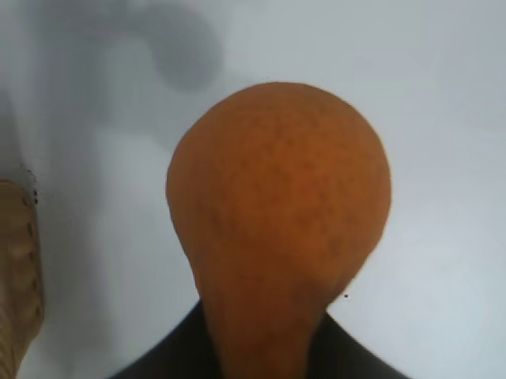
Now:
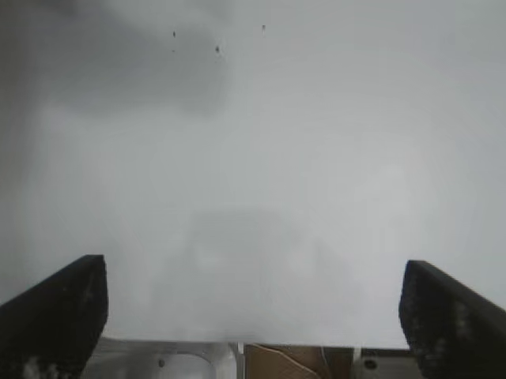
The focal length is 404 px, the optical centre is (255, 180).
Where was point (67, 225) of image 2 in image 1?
out of view
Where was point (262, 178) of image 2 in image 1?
out of view
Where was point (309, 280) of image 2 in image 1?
out of view
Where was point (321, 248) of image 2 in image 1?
out of view
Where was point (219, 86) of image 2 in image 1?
out of view
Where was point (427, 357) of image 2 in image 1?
on the gripper
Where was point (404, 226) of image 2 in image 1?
out of view
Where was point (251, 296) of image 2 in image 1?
out of view
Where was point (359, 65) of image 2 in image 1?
out of view
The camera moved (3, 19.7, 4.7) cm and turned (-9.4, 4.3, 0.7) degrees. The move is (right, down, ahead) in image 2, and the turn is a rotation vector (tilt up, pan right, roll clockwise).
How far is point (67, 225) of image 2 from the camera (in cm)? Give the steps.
Match in image 1: out of view, so can't triangulate
Depth by eye: about 32.2 cm
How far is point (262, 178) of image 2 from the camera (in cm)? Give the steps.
Match in image 1: out of view, so can't triangulate
Depth by eye: about 31.4 cm
